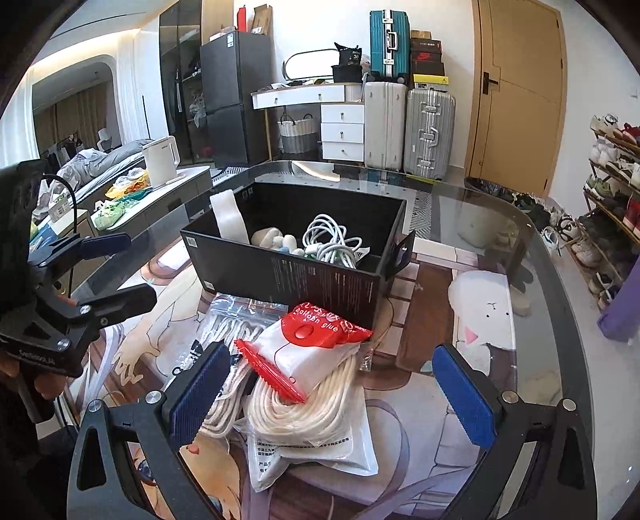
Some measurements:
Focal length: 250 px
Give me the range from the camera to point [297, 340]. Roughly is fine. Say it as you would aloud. One hundred forty-three millimetres
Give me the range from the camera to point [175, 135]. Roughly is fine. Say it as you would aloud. Two thousand one hundred thirty-four millimetres
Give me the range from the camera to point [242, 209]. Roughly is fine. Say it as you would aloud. Two hundred fifty-seven millimetres
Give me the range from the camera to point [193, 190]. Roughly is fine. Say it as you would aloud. Nine hundred thirty-three millimetres
